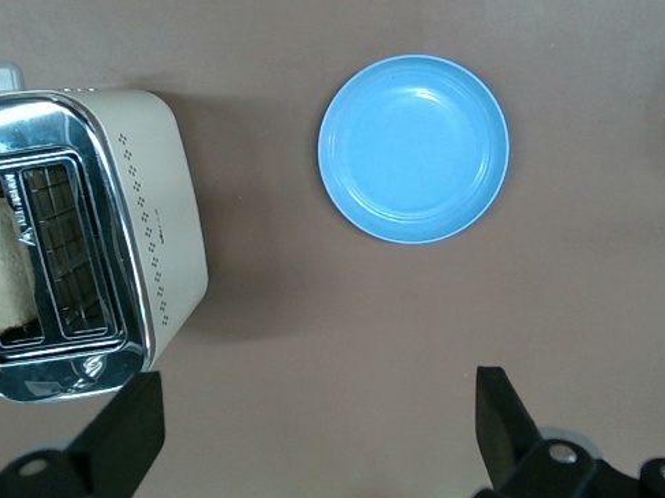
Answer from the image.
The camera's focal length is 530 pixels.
With the camera unmoved, the horizontal direction the toaster must move in to be centred is right.
The side of the image the toaster must move toward to reach the blue plate at (414, 139) is the right.
